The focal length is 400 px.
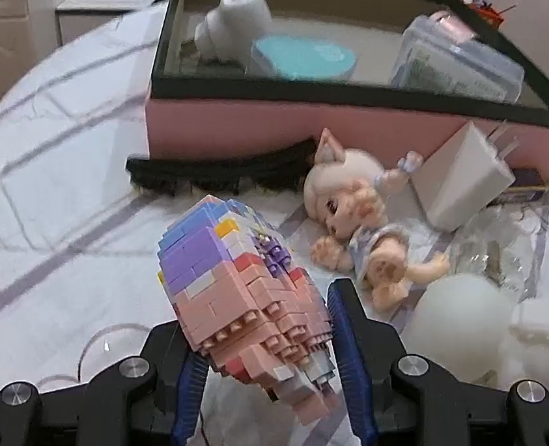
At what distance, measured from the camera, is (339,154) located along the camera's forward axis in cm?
17.5

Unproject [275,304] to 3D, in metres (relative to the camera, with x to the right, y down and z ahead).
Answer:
(0.000, 0.017, 0.085)

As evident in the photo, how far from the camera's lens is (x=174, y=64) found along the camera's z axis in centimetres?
24.2

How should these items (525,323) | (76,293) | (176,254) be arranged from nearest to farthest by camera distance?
(176,254) < (525,323) < (76,293)

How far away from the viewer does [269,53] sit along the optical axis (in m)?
0.216

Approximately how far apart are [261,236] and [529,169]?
0.224 meters

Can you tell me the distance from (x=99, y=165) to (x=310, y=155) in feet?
0.361

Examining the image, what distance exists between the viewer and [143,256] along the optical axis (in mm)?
168

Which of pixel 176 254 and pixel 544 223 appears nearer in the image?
pixel 176 254

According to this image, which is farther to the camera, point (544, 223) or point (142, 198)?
point (544, 223)

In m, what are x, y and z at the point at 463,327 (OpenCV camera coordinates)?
(0.067, 0.038, 0.129)

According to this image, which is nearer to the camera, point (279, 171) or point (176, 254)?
point (176, 254)

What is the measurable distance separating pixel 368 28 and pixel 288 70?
0.203 meters

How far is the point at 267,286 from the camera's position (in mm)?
85

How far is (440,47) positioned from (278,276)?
21.3cm

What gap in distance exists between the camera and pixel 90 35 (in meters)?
0.288

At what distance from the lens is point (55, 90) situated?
0.231 metres

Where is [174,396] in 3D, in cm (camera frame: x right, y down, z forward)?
(-2.0, 3.5, 7.3)

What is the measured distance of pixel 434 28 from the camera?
234 millimetres

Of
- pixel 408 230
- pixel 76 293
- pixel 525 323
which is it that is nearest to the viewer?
pixel 525 323

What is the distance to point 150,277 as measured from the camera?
16.2 cm

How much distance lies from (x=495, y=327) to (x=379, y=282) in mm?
50

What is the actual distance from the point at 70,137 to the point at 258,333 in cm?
18.3
